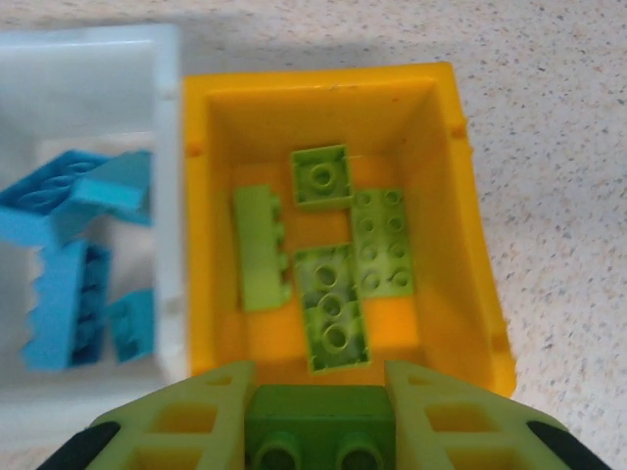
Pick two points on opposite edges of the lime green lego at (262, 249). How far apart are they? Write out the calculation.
Real size ≈ 6.2 cm
Opposite edges: (257, 186), (268, 307)
Size in pixels = √((268 - 257)² + (307 - 186)²) = 121 px
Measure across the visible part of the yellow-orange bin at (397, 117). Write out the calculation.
Real size ≈ 11.7 cm
Opposite edges: (189, 236), (481, 229)
Size in pixels = √((481 - 189)² + (236 - 229)²) = 292 px
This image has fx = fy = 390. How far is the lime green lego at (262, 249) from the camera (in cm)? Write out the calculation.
Depth = focal length × real size / size in pixels = 390 × 6.2 / 121 = 20.0 cm
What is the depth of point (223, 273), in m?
0.163
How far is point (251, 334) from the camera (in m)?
0.211
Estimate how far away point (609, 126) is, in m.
0.255
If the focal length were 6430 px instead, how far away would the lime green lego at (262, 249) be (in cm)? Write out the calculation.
Depth = focal length × real size / size in pixels = 6430 × 6.2 / 121 = 329.5 cm
